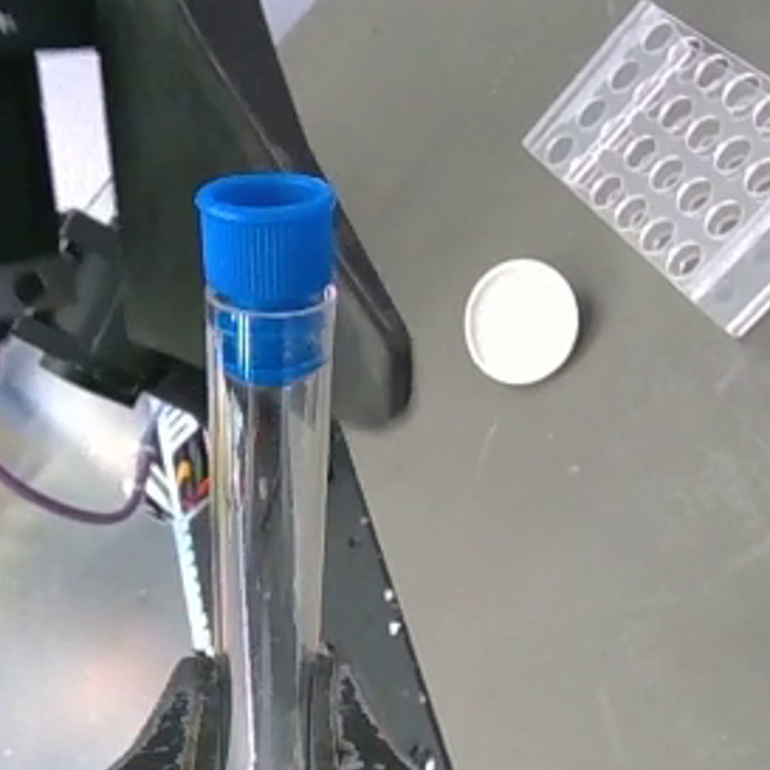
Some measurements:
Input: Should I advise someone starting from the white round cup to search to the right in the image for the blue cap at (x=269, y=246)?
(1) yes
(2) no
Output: (2) no
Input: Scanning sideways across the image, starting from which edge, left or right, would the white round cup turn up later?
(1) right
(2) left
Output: (2) left
